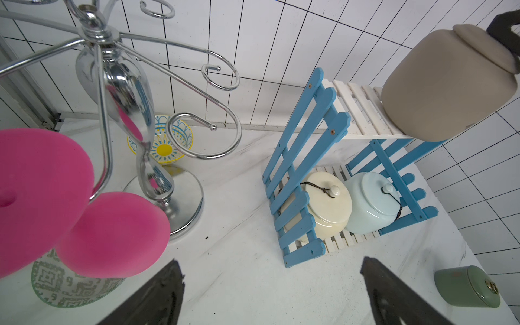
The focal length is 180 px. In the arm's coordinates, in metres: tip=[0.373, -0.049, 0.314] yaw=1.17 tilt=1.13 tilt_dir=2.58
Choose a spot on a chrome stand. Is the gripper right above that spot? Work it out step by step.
Chrome stand: at (118, 84)
Where the gripper would land: (214, 293)
Error right in the picture ~ -0.126 m
Error up in the picture ~ 0.124 m
Picture right, in the arm's axes = (cos(yaw), sin(yaw)) = (cos(1.17), sin(1.17)) = (0.390, 0.921)
Picture up, in the arm's axes = (-sin(yaw), cos(yaw)) = (-0.921, 0.390)
Move = error right * picture right + error up * picture up = -0.126 * (0.390, 0.921) + 0.124 * (-0.921, 0.390) = (-0.163, -0.068) m
New position = tip + move = (0.373, -0.049) + (-0.163, -0.068) = (0.210, -0.117) m
Length of the move = sqrt((-0.163)**2 + (-0.068)**2) = 0.177 m
Lined up (within 0.02 m)? 0.177 >= 0.02, so no
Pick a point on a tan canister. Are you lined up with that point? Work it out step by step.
Tan canister: at (444, 84)
Where the gripper would land: (214, 293)
Error right in the picture ~ 0.186 m
Error up in the picture ~ 0.170 m
Picture right, in the arm's axes = (cos(yaw), sin(yaw)) = (cos(1.17), sin(1.17)) = (0.390, 0.921)
Picture up, in the arm's axes = (-sin(yaw), cos(yaw)) = (-0.921, 0.390)
Move = error right * picture right + error up * picture up = 0.186 * (0.390, 0.921) + 0.170 * (-0.921, 0.390) = (-0.084, 0.238) m
New position = tip + move = (0.373, -0.049) + (-0.084, 0.238) = (0.289, 0.189) m
Length of the move = sqrt((-0.084)**2 + 0.238**2) = 0.252 m
Lined up (within 0.02 m)? 0.252 >= 0.02, so no
